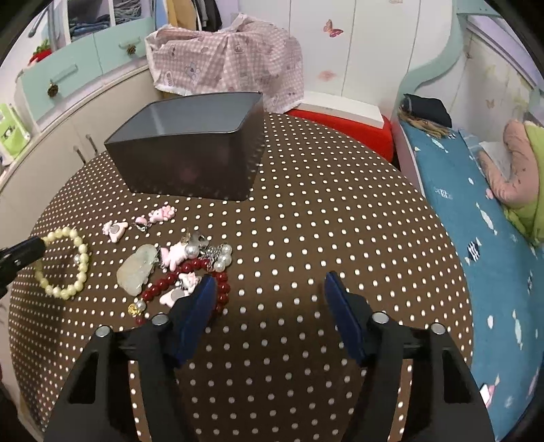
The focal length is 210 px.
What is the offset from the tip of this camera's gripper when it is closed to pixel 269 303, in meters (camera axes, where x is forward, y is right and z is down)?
(0.003, 0.000, 0.014)

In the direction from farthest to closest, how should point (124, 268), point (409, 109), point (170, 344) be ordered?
point (409, 109), point (124, 268), point (170, 344)

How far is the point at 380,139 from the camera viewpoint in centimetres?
101.8

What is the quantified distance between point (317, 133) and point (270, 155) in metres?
0.083

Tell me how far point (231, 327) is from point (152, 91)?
1.104m

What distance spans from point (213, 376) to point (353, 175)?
218 millimetres

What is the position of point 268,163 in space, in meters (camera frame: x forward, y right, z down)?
(0.218, 0.001, -0.067)

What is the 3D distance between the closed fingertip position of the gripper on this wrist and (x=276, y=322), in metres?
0.025

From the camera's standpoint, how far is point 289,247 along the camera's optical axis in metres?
0.157

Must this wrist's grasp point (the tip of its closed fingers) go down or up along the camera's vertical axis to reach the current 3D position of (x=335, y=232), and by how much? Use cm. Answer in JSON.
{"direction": "up", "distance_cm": 3.2}

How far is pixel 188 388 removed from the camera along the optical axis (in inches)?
3.80

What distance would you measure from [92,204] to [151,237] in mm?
126

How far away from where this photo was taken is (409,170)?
0.785 m

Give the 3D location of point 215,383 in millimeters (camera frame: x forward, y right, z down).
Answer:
(100, -32, 96)

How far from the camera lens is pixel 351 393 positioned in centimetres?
9.2

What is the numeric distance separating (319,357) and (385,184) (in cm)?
18.1

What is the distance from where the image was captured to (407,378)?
92mm

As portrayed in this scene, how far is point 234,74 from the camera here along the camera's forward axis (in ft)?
2.081

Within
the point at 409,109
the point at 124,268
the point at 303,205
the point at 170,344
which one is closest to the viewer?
the point at 170,344

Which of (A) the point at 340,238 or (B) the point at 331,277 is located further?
(A) the point at 340,238

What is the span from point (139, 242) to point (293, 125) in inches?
9.45

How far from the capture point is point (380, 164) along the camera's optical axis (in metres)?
0.218

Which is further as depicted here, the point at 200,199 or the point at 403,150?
the point at 403,150

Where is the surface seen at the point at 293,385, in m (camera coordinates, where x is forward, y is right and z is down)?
(0.099, 0.016, 0.095)

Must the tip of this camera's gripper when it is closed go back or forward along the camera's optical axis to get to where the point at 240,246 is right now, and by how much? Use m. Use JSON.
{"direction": "forward", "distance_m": 0.030}

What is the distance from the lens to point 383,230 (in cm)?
16.4

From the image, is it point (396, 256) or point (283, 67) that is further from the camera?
point (283, 67)
